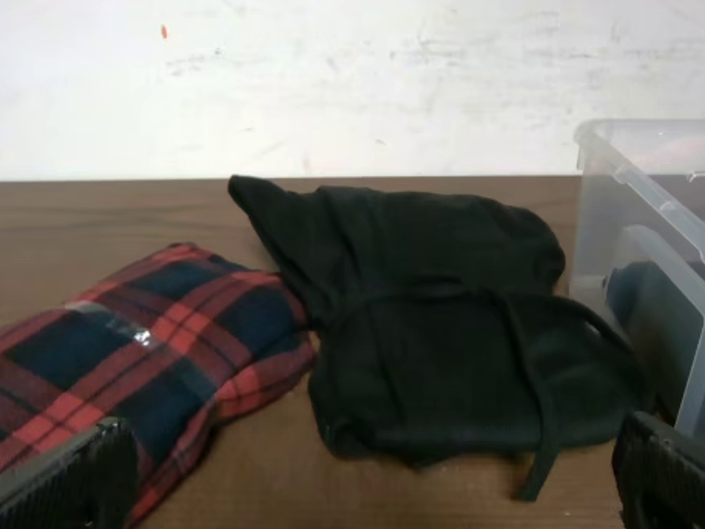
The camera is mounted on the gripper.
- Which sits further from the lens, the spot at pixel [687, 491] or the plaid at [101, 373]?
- The plaid at [101, 373].
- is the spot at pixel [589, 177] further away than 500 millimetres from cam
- No.
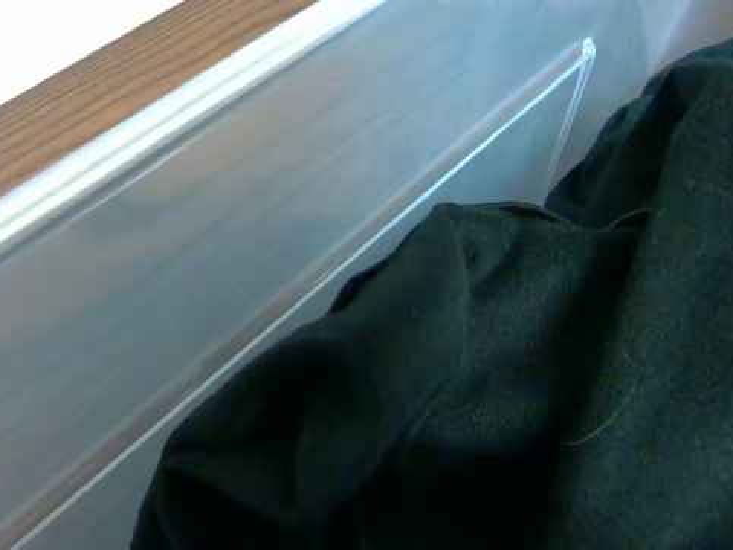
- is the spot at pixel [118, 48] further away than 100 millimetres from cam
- Yes.
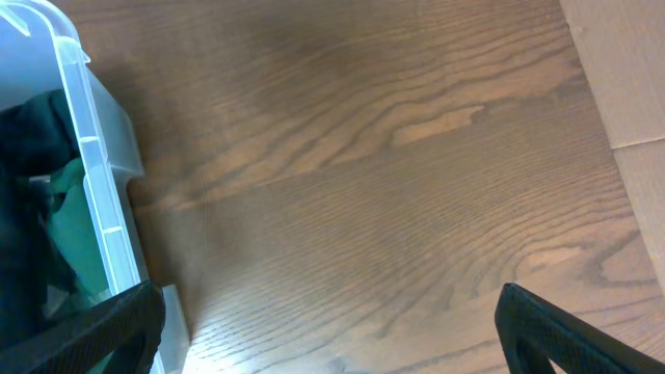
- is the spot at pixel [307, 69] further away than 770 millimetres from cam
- No.
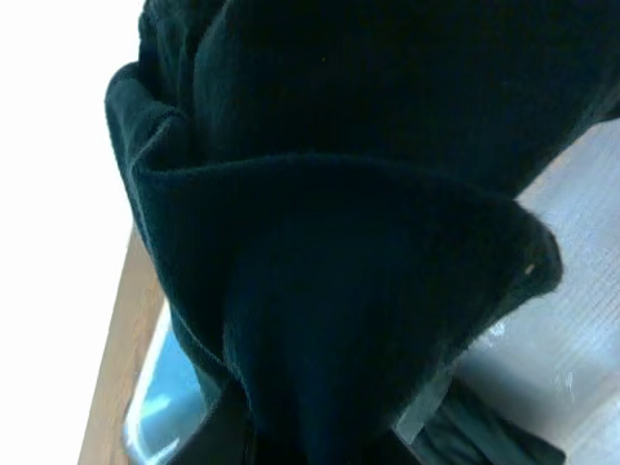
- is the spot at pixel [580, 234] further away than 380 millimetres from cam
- No.
